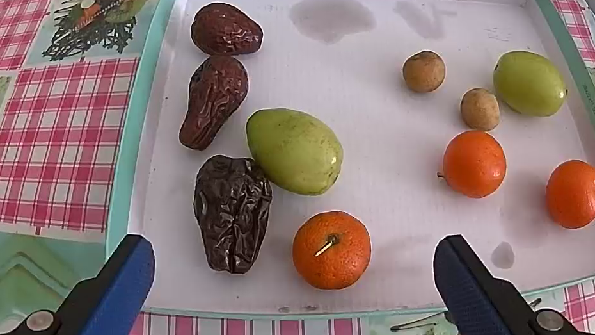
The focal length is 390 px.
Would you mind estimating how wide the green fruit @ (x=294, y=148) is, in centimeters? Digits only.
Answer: 4.6
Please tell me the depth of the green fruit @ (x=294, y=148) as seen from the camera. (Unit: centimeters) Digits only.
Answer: 17.7
